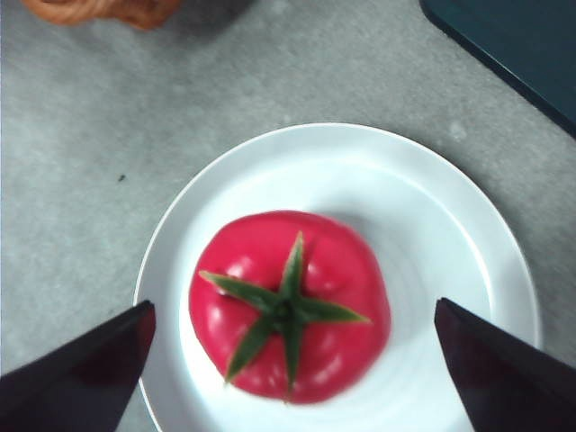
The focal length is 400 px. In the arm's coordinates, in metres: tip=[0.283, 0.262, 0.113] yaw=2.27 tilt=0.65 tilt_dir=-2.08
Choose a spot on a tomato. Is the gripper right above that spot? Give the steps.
Tomato: pixel (291, 306)
Going straight down, the gripper lands at: (311, 312)
Gap right in the image ~ -0.007 m
Gap up in the image ~ 0.002 m
Image right, in the arm's axes = (cos(yaw), sin(yaw)) = (cos(2.27), sin(2.27)) = (-0.644, 0.765)
Image up, in the arm's axes = (-sin(yaw), cos(yaw)) = (-0.765, -0.644)
Move = gap right * image right + gap up * image up = -0.007 * (-0.644, 0.765) + 0.002 * (-0.765, -0.644) = (0.003, -0.007) m
Target = tip + move = (0.283, 0.262) + (0.003, -0.007) = (0.286, 0.255) m
Distance to move = sqrt(0.003**2 + (-0.007)**2) = 0.008 m
Lined up (within 0.02 m)? 0.008 < 0.02, so yes
